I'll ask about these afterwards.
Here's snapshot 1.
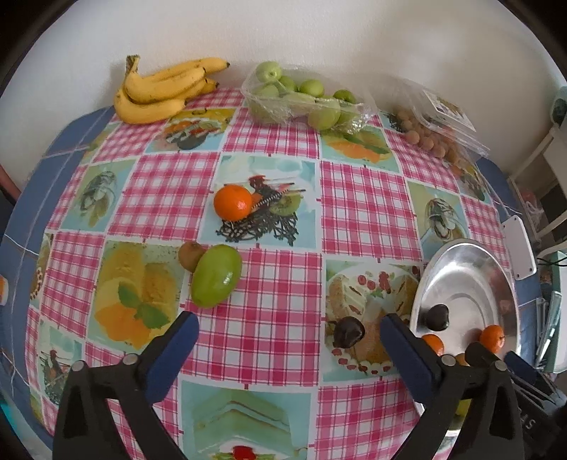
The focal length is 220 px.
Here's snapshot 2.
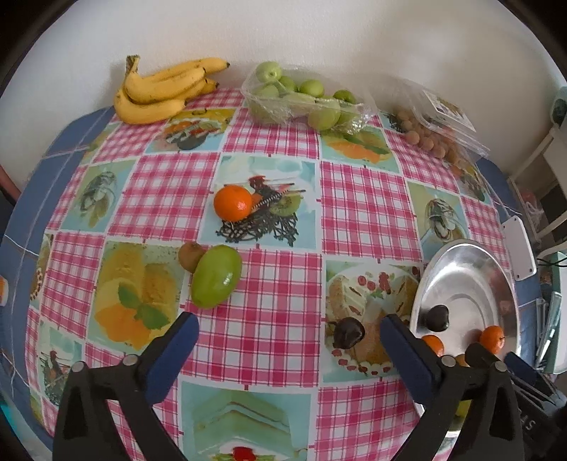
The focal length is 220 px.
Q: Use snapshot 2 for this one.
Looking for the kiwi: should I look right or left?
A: left
